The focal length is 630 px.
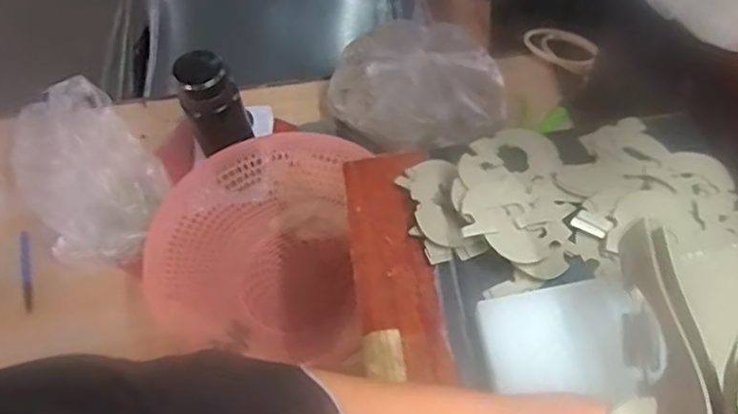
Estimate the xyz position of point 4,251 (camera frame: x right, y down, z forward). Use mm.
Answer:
(-489, 59, 921)

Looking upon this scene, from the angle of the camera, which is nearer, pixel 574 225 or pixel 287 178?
pixel 574 225

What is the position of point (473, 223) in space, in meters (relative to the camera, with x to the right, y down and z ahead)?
(0.094, 0.014, 0.548)

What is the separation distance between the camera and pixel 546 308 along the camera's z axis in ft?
1.694

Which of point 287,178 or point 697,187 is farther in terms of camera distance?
point 287,178

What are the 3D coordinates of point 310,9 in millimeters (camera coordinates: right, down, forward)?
(-135, -482, 1541)

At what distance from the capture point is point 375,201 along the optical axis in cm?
62.5

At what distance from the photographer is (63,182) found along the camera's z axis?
0.905 meters

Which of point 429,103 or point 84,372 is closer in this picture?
point 84,372

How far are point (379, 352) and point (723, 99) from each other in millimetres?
484

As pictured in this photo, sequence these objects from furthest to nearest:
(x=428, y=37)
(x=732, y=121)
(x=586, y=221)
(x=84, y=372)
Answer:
(x=428, y=37) → (x=732, y=121) → (x=586, y=221) → (x=84, y=372)

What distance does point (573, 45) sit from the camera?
1.086 m

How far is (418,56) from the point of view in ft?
3.119

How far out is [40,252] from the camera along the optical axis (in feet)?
3.015

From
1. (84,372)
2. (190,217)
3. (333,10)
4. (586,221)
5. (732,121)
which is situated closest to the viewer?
(84,372)

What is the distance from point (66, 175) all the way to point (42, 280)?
14.4 cm

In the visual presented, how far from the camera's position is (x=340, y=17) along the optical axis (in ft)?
5.078

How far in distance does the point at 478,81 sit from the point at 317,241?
1.094ft

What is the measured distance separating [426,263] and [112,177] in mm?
536

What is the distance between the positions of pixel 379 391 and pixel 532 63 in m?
0.813

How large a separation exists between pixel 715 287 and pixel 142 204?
0.758 meters

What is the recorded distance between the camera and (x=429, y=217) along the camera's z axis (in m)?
0.590

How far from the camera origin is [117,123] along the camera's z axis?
0.917 meters
